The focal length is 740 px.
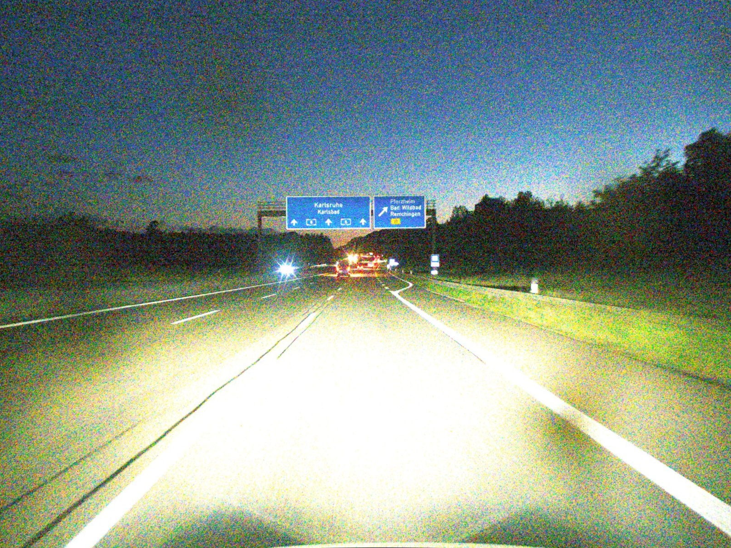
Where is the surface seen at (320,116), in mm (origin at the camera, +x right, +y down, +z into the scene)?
(-4817, -16159, 79393)

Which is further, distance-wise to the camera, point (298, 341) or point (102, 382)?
point (298, 341)

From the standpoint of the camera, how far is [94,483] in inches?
200

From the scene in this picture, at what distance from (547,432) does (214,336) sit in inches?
398

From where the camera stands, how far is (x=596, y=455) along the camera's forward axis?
6.02 m

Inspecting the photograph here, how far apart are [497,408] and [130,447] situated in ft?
12.9

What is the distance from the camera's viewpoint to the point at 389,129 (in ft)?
262

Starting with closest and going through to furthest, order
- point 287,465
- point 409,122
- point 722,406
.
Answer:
point 287,465
point 722,406
point 409,122

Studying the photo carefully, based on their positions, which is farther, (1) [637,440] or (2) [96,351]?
(2) [96,351]

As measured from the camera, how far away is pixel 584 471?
18.5 ft

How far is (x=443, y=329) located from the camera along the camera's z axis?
60.6ft

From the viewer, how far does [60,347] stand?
1339 centimetres

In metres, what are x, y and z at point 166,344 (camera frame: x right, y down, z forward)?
(-3.80, 1.28, 14.23)

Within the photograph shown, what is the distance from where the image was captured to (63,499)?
475 cm

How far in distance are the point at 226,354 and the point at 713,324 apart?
8.49 meters

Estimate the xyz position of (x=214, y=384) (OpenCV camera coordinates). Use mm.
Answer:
(-1916, 1336, 9395)

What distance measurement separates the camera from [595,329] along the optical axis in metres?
17.5

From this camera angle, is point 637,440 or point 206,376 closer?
point 637,440

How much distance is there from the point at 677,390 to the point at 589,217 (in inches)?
1744

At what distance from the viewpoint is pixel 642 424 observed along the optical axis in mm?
7425

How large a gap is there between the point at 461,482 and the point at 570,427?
2.28 m

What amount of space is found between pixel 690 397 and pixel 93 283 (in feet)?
78.2

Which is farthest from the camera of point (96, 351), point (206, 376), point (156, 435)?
point (96, 351)
